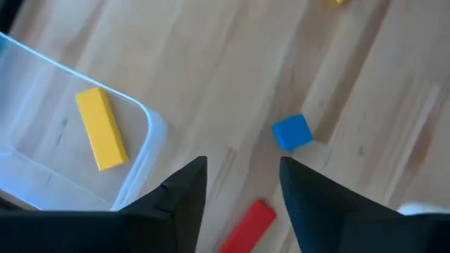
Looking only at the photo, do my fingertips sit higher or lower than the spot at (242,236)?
Higher
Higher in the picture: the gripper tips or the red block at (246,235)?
The gripper tips
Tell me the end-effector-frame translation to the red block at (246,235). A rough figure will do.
1 centimeter right, 15 centimeters down and 11 centimeters forward
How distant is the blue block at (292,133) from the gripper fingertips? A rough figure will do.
14 centimeters
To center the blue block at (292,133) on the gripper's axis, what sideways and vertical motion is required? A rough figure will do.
6 centimeters right and 3 centimeters down
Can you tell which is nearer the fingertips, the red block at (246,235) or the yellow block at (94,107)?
The red block
